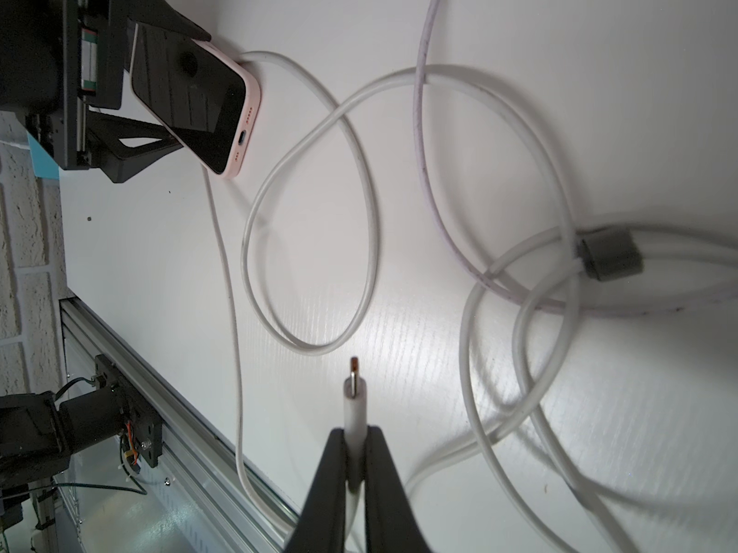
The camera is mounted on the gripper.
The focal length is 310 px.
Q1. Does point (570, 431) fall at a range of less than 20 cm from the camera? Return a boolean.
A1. True

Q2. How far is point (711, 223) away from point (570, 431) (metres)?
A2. 0.090 m.

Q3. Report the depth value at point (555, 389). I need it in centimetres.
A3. 14.0 cm.

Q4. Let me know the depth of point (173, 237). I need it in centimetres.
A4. 31.4 cm.

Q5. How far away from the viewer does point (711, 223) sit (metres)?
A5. 0.108 m.

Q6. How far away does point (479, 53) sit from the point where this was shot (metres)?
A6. 0.140 m.

